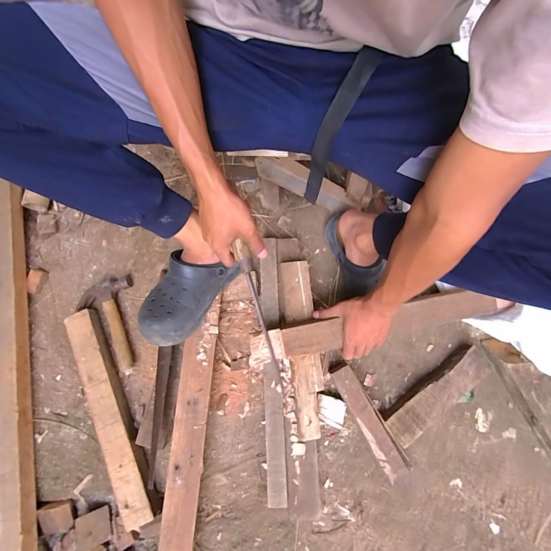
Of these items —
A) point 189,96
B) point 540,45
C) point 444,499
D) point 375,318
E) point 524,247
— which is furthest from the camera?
point 444,499

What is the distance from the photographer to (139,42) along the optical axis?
0.991 ft

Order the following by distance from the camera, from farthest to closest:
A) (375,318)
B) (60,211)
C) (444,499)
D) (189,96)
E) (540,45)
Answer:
1. (60,211)
2. (444,499)
3. (375,318)
4. (189,96)
5. (540,45)

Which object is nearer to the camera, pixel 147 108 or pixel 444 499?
pixel 147 108

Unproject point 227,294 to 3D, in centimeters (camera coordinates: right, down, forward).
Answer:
(-10.8, 4.4, 67.8)

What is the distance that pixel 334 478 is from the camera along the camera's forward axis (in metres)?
0.612

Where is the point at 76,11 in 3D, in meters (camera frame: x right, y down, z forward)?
(-0.226, -0.300, 0.338)

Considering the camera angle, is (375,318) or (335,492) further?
(335,492)

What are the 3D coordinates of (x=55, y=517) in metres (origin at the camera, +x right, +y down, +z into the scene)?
(-0.444, 0.488, 0.601)

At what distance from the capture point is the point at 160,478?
24.33 inches

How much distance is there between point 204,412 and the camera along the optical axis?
58.4 centimetres

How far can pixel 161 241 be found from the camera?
0.757 metres

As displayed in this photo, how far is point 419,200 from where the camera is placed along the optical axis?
1.043 feet

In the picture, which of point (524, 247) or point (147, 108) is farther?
point (147, 108)

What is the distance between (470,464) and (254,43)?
82.5 cm

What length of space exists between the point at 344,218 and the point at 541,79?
1.462 feet

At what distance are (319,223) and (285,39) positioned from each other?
1.477 ft

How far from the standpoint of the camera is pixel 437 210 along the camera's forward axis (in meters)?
0.285

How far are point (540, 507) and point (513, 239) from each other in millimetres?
645

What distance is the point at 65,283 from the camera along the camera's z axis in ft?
2.403

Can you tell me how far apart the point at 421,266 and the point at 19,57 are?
1.561 ft

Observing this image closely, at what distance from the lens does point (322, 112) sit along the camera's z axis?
35.6 cm

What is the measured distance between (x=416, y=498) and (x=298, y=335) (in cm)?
41.2
